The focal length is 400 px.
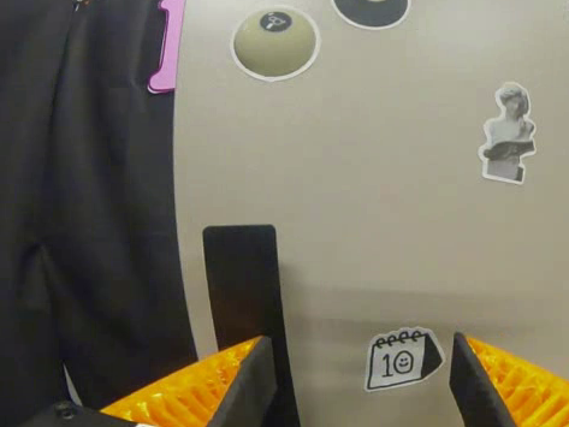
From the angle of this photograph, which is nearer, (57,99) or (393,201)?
(393,201)

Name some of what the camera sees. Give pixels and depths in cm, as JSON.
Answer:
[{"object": "handle", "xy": [248, 320], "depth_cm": 16.2}, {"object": "door", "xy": [421, 199], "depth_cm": 17.5}]

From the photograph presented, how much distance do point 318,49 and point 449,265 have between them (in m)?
0.138

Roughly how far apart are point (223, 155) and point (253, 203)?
0.029 meters

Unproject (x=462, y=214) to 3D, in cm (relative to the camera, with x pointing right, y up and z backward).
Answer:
(8.7, -0.2, -17.5)

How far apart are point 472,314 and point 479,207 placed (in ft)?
0.210

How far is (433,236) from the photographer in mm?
175

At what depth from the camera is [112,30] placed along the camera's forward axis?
750 mm

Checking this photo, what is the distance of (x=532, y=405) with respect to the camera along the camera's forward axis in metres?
0.082

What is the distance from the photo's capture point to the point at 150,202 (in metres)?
0.752

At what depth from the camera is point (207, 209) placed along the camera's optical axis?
0.174m

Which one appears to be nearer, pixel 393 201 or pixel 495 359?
pixel 495 359

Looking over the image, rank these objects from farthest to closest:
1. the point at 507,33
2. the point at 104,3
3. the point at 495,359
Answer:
the point at 104,3 → the point at 507,33 → the point at 495,359

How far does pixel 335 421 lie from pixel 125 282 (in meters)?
0.702

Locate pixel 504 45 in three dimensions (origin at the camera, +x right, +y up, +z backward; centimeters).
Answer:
(12.0, 10.7, -17.0)

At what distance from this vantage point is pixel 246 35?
6.83 inches

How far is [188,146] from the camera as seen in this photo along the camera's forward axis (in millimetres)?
174

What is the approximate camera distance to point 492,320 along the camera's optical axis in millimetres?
176
